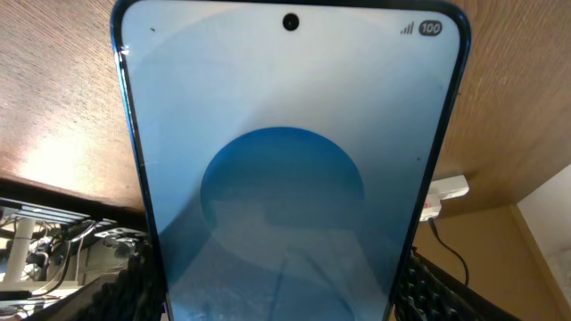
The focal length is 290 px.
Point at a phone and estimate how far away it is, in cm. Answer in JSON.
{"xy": [290, 94], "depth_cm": 6.7}
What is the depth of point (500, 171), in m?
0.531
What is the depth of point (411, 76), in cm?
6.5
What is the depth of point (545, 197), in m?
0.668
